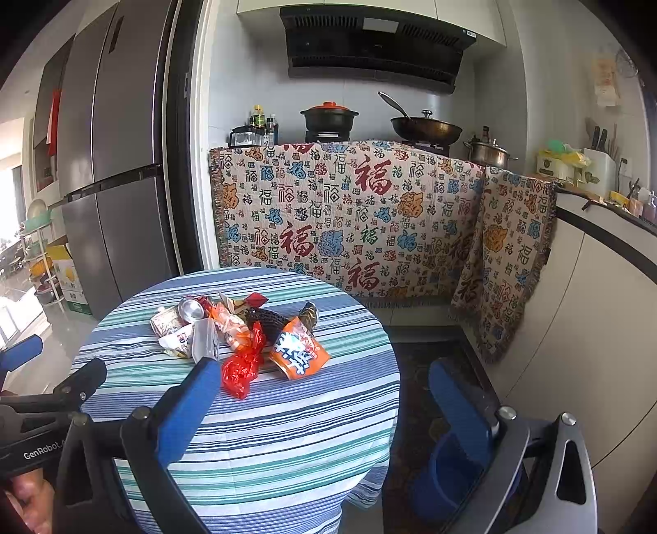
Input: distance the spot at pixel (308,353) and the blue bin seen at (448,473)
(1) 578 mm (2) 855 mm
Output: 1
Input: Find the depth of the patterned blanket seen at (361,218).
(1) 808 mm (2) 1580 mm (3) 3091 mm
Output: 1
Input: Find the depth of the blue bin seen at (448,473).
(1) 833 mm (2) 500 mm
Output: 2
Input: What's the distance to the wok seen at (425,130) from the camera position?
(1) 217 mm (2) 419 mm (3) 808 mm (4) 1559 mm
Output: 3
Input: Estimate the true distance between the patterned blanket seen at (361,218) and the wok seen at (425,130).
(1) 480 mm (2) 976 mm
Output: 1
